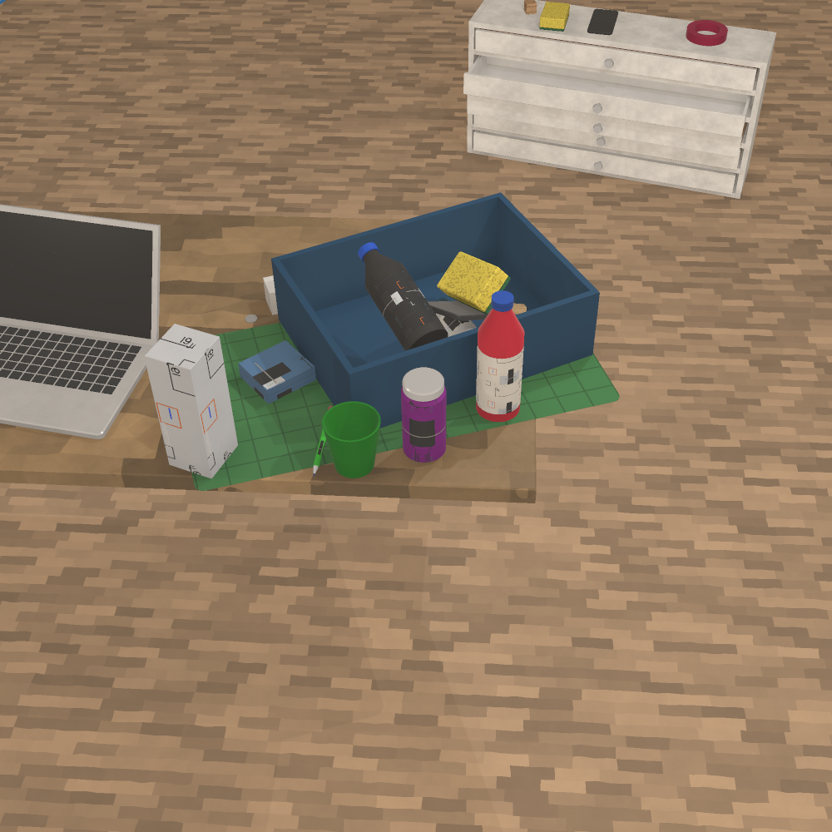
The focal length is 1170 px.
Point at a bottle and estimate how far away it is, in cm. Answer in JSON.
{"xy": [399, 299], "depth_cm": 166.3}
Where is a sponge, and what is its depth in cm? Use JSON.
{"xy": [472, 281], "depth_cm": 176.2}
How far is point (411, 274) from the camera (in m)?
1.924
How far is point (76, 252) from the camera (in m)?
1.795
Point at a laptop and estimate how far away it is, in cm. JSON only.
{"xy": [74, 317], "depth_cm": 182.8}
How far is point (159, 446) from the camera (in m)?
1.669
